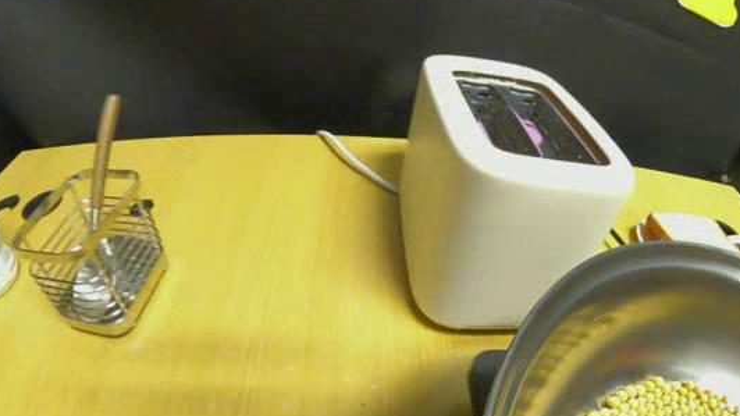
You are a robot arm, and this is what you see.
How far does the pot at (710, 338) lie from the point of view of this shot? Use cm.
18.5
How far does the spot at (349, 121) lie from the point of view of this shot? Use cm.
69.0
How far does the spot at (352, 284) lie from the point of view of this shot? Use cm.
37.3
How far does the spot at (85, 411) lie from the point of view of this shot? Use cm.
24.8
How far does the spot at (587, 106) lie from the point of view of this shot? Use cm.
68.1
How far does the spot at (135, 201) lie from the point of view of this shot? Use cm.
32.1
